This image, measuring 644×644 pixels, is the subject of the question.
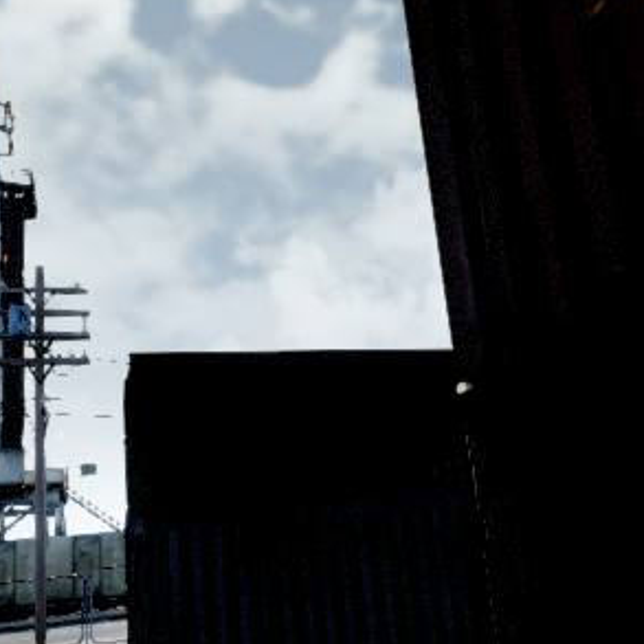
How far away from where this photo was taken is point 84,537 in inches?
1236

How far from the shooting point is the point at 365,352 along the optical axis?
13826 millimetres

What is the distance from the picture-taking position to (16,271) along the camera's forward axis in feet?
140

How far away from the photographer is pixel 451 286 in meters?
3.25

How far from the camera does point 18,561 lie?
99.3ft

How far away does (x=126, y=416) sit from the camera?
14.0 metres

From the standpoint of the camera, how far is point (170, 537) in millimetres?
9097
